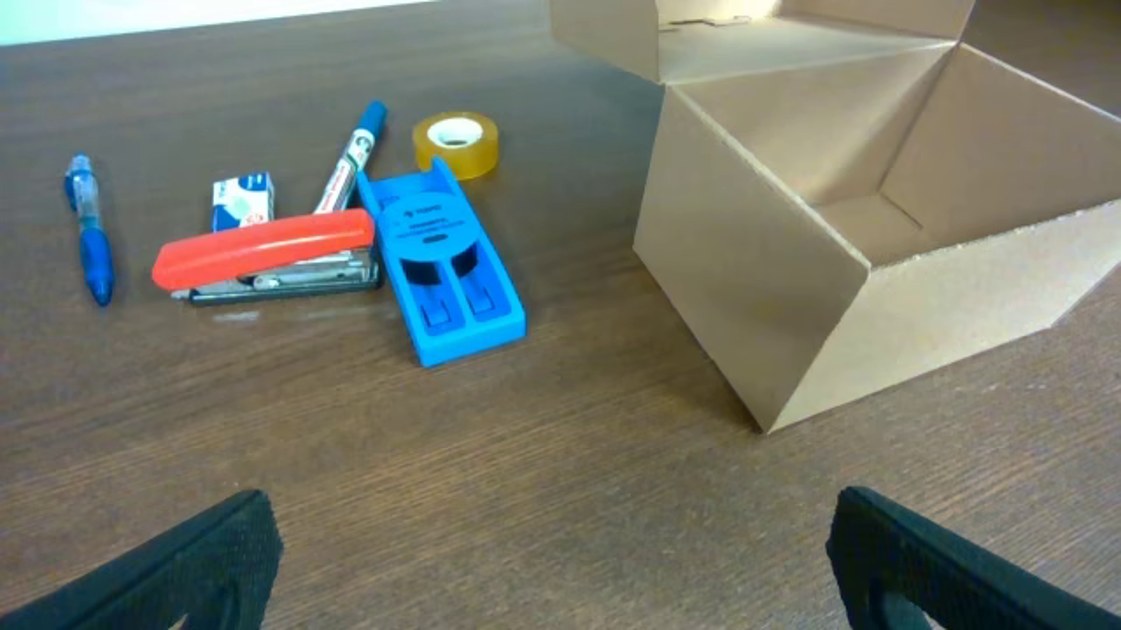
the blue case at column 452, row 287, width
Tell me briefly. Answer: About 2.1 inches.
Quick check: how far is the yellow tape roll at column 458, row 133 from the stapler at column 298, row 256? Tell me briefly. Answer: Just about 5.8 inches.
From the image, estimate how long the stapler at column 298, row 256 really is. Answer in a sentence. Answer: I'd say 4.0 inches.
How far away does the yellow tape roll sit from the point where this was shot? Tell me briefly. Answer: Roughly 14.7 inches from the viewpoint.
